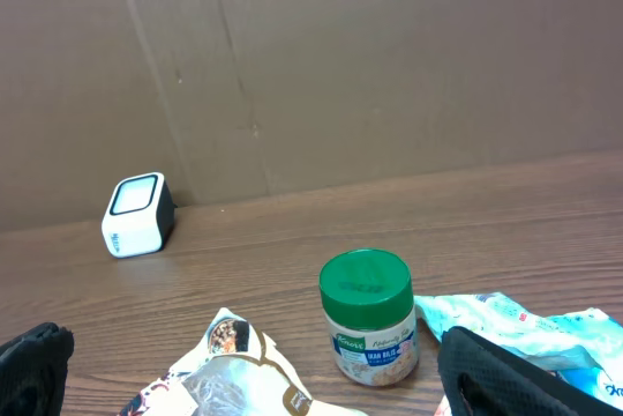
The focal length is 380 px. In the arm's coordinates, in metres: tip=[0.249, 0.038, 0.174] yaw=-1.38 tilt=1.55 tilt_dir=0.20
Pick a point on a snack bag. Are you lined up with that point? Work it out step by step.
Snack bag: at (233, 379)
Going straight down, the gripper lands: below the image
Gap right in the image ≈ -0.062 m
Gap up in the image ≈ 0.128 m
Image right, in the arm's axes = (cos(yaw), sin(yaw)) = (cos(-1.38), sin(-1.38)) = (0.190, -0.982)
Image up, in the arm's axes = (-sin(yaw), cos(yaw)) = (0.982, 0.190)
Move = gap right · image right + gap up · image up = -0.062 · (0.190, -0.982) + 0.128 · (0.982, 0.190) = (0.114, 0.085) m
New position = tip + move = (0.249, 0.038) + (0.114, 0.085) = (0.363, 0.123) m
Length of the move = √(0.114² + 0.085²) = 0.142 m
Lined up (within 0.02 m)? 0.142 ≥ 0.02, so no
